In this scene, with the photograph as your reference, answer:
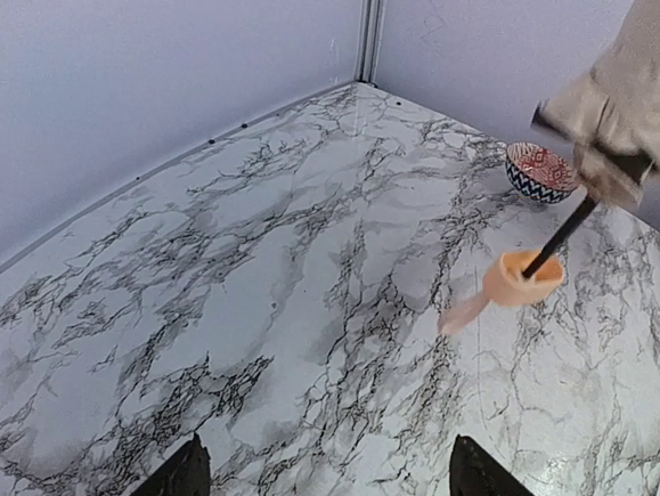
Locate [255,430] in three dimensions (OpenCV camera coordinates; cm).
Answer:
(-5.7, 14.1, 27.1)

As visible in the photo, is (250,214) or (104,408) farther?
(250,214)

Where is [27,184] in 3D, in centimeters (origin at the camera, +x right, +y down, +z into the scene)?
(-38.0, -8.4, 37.8)

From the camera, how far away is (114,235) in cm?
41.0

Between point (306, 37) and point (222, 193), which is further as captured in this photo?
point (306, 37)

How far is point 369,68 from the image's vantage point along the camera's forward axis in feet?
2.618

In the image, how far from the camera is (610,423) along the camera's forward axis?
0.274 m

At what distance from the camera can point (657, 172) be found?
0.123 meters

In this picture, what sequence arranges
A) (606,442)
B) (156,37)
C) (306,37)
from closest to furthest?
1. (606,442)
2. (156,37)
3. (306,37)

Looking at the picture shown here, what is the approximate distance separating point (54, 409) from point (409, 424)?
1.012ft

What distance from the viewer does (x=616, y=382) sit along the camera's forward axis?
1.001 feet

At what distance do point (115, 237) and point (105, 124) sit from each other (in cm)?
16.1

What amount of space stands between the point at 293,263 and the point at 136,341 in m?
0.176

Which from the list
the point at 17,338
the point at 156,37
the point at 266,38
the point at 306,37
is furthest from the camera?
the point at 306,37

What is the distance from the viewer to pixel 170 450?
25.2cm

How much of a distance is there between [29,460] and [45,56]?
1.377 ft

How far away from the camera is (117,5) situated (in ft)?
1.174

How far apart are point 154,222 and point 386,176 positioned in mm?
308

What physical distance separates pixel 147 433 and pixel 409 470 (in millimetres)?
208

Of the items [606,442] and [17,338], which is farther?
[17,338]

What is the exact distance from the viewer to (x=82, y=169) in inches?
17.18

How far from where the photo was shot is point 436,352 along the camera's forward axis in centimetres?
33.0

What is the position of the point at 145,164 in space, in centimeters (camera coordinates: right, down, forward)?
(-27.1, -12.4, 51.3)
